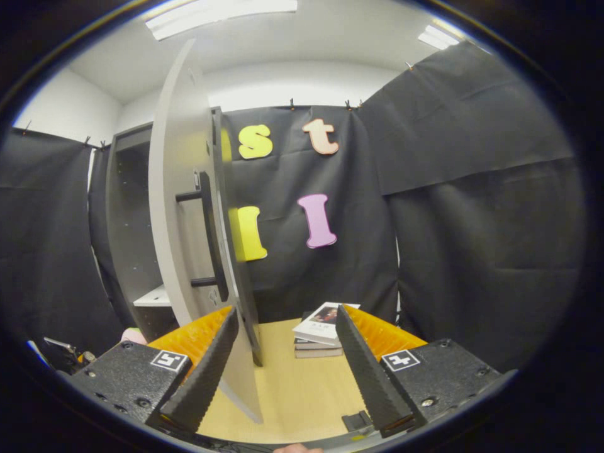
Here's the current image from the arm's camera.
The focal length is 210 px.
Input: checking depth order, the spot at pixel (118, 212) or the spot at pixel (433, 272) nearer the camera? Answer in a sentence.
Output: The spot at pixel (118, 212) and the spot at pixel (433, 272) differ in depth, and the closer of them is the spot at pixel (118, 212).
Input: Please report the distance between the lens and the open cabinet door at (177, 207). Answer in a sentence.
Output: From the lens, the open cabinet door at (177, 207) is about 15.3 cm away.
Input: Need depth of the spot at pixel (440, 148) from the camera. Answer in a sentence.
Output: The distance from the camera to the spot at pixel (440, 148) is 59.1 cm.
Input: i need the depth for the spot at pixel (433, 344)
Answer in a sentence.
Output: The camera sees the spot at pixel (433, 344) at a depth of 6.8 cm.
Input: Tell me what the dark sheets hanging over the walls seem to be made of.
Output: They seem to be made of black fabric.
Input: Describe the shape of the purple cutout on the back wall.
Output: It is shaped like a capital letter I, with a bar at the top and bottom.
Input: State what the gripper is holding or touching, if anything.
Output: The gripper's jaws are open and it isn't holding anything.
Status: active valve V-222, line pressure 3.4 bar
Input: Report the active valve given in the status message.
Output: The active valve is V-222.
